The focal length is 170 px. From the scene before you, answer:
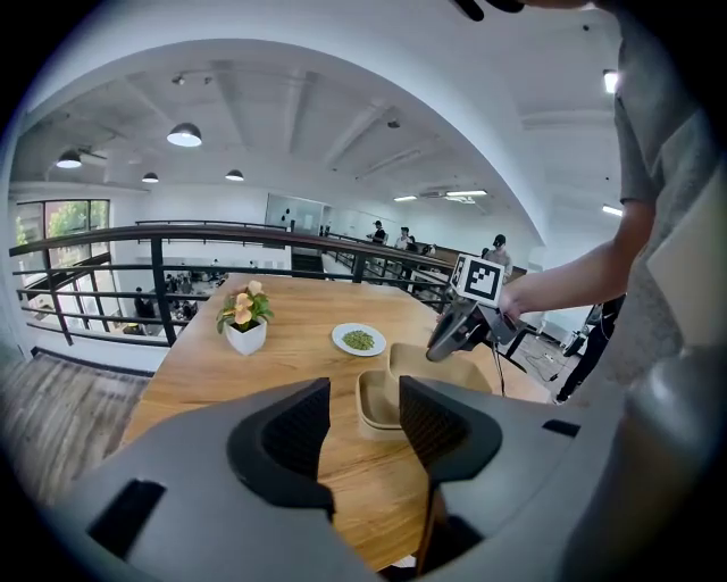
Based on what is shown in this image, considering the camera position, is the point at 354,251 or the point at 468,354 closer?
the point at 468,354

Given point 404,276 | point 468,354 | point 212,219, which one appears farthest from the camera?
point 212,219

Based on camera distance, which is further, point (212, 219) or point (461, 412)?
point (212, 219)

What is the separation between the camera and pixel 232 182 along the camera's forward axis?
407.1 centimetres

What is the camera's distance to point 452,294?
0.300 meters

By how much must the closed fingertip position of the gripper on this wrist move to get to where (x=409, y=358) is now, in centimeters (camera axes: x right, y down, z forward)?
(7.7, 6.6, 18.7)

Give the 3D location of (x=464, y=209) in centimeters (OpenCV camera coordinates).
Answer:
(323.1, -270.1, 471.4)

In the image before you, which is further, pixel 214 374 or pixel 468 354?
pixel 468 354

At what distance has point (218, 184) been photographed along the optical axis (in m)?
3.912

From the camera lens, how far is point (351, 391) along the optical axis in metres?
0.309

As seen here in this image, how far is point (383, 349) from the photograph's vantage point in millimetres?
454

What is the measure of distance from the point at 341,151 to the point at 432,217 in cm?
368.9

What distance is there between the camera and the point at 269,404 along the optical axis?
6.9 cm

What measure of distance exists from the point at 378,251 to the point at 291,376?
3.408 ft

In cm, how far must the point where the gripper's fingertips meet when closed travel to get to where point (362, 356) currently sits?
32.8

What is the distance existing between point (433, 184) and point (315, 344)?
597.7 centimetres

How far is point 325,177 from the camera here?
5277 mm

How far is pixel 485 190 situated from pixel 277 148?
19.698 ft

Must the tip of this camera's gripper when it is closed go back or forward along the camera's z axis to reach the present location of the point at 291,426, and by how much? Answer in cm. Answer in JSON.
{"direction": "back", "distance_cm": 4.3}

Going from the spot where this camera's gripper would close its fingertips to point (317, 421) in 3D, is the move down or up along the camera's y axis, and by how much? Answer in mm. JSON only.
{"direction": "down", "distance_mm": 25}

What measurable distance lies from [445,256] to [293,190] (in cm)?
559.9

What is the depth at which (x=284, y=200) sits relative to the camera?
205.49 inches

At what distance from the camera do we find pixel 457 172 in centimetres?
356.9

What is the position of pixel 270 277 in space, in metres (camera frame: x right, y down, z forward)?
(-0.474, -0.081, 0.815)

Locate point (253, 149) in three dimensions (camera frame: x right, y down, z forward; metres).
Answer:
(-3.240, -4.282, 3.653)

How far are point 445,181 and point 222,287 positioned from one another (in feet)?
18.830

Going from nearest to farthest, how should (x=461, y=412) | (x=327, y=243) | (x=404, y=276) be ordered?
(x=461, y=412) < (x=327, y=243) < (x=404, y=276)
